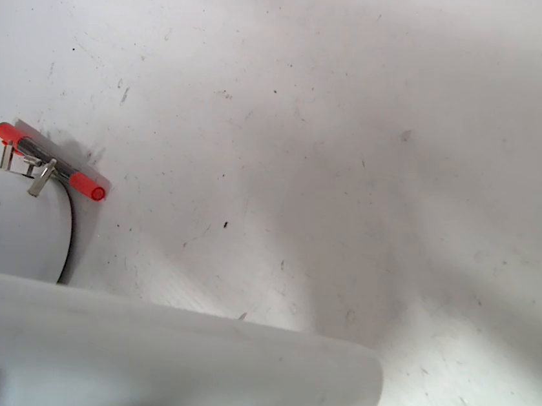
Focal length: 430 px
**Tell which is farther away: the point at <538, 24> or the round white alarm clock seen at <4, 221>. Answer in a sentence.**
Of the point at <538, 24> and the round white alarm clock seen at <4, 221>, the more remote from the camera is the round white alarm clock seen at <4, 221>.

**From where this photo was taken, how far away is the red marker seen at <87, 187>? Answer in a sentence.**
In camera coordinates, the red marker seen at <87, 187> has a depth of 281 millimeters.

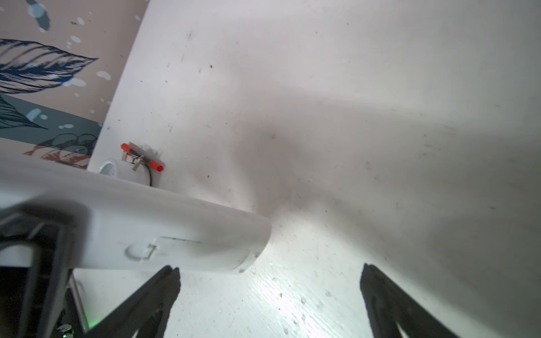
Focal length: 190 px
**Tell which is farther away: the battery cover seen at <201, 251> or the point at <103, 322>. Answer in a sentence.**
Of the battery cover seen at <201, 251> and the point at <103, 322>, the more remote from the camera is the battery cover seen at <201, 251>.

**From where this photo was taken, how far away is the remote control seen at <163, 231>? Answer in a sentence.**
In camera coordinates, the remote control seen at <163, 231> has a depth of 95 millimeters.

